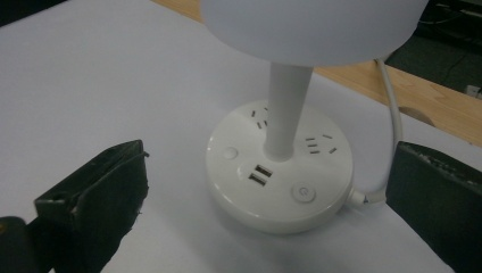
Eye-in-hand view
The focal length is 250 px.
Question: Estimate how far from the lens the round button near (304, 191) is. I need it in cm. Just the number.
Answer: 17.3

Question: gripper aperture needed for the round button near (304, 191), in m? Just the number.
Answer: 0.016

